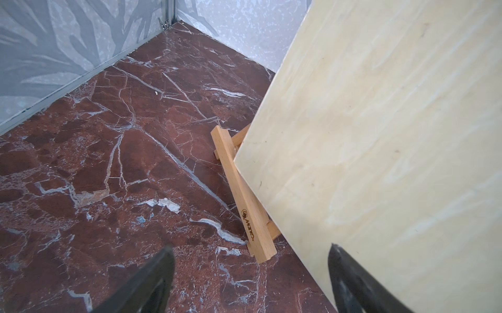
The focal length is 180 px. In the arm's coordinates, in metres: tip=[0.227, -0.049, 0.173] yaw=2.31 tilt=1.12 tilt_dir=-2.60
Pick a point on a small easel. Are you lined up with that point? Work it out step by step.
Small easel: pixel (262, 230)
Where the gripper would land if lowered straight down: (200, 273)
Error right in the image ≈ 0.062 m
Error up in the image ≈ 0.041 m
Image right, in the arm's axes = (cos(yaw), sin(yaw)) = (cos(2.31), sin(2.31)) = (-0.674, 0.739)
Image up, in the arm's axes = (-sin(yaw), cos(yaw)) = (-0.739, -0.674)
Move = error right × image right + error up × image up = 0.062 × (-0.674, 0.739) + 0.041 × (-0.739, -0.674) = (-0.072, 0.018) m
Target = tip + move = (0.227, -0.049) + (-0.072, 0.018) = (0.155, -0.031) m
Length of the move = √((-0.072)² + 0.018²) = 0.074 m
Lined up (within 0.02 m)? 0.074 ≥ 0.02, so no
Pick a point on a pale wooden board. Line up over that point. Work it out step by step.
Pale wooden board: pixel (368, 159)
Where the gripper would land if lowered straight down: (200, 273)
Error right in the image ≈ 0.094 m
Error up in the image ≈ 0.066 m
Image right, in the arm's axes = (cos(yaw), sin(yaw)) = (cos(2.31), sin(2.31)) = (-0.674, 0.739)
Image up, in the arm's axes = (-sin(yaw), cos(yaw)) = (-0.739, -0.674)
Move = error right × image right + error up × image up = 0.094 × (-0.674, 0.739) + 0.066 × (-0.739, -0.674) = (-0.112, 0.025) m
Target = tip + move = (0.227, -0.049) + (-0.112, 0.025) = (0.115, -0.024) m
Length of the move = √((-0.112)² + 0.025²) = 0.115 m
Lined up before the move (within 0.02 m)? 0.115 ≥ 0.02, so no
